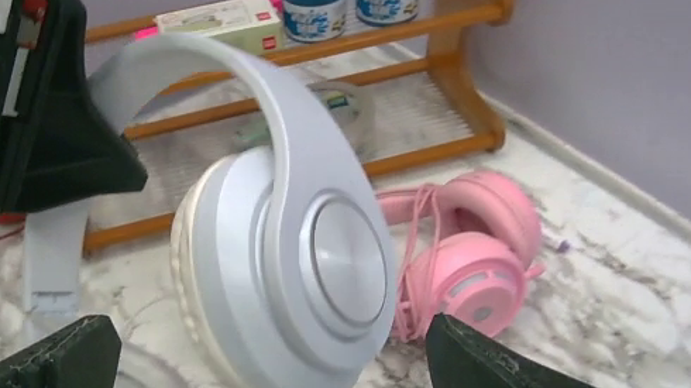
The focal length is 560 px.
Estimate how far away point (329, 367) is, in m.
0.17
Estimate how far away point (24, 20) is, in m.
0.18
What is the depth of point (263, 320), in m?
0.16
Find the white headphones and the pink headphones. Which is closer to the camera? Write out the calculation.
White headphones: at (286, 265), depth ~ 15.8 cm
Pink headphones: at (471, 277), depth ~ 43.2 cm
Comparison: 15.8 < 43.2
Closer: white headphones
